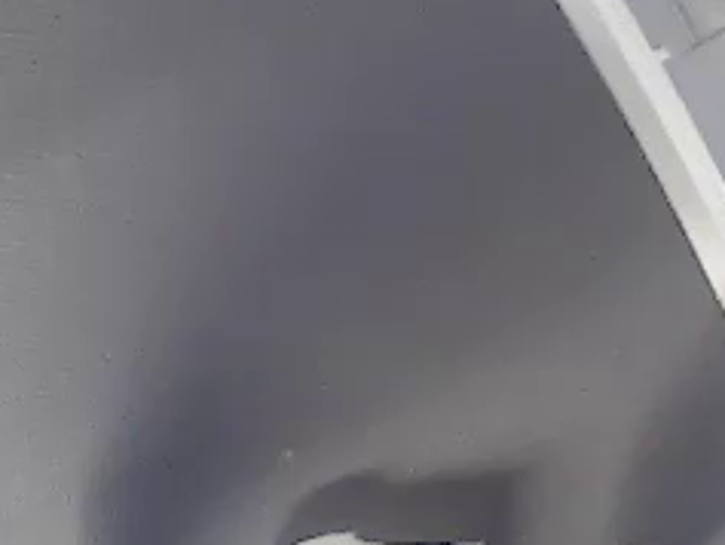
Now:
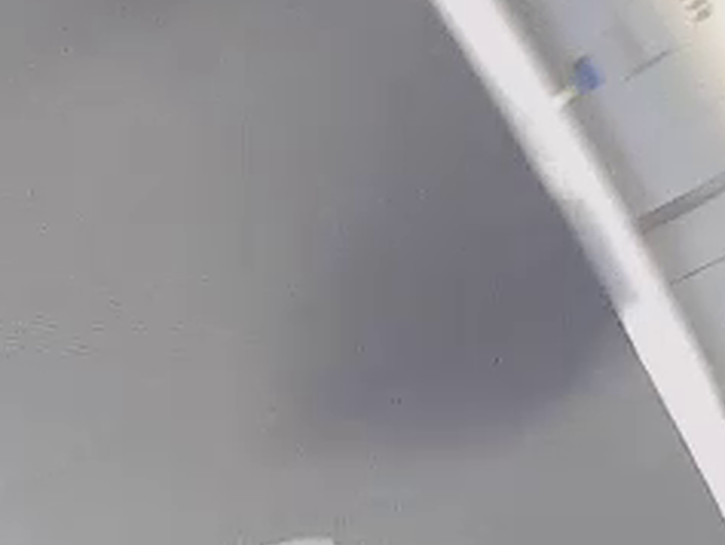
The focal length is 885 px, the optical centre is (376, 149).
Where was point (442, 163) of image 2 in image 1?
[508, 128]
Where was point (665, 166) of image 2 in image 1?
out of view
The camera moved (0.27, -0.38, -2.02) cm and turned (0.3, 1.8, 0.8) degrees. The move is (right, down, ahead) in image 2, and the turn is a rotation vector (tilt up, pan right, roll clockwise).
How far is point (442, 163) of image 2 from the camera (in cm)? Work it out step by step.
Same point in image 1: (508, 128)
Lens distortion: small
Corrected for the turn = (508, 128) rotated by (-0.3, -1.8, -0.8) degrees = (479, 131)
Shift in x = 479 - 442 = 37 px
Pixels from centre = 479 - 376 = 103 px
Depth = (focal length * move right - pixels from centre * move ahead) / shift = (885 * 0.27 - 103 * (-2.02)) / 37 = (238.95 - (-208.06)) / 37 = 447.01 / 37 = 12.1 cm
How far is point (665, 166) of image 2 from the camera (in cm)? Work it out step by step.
Same point in image 1: out of view, so can't triangulate
Depth: about 22.8 cm
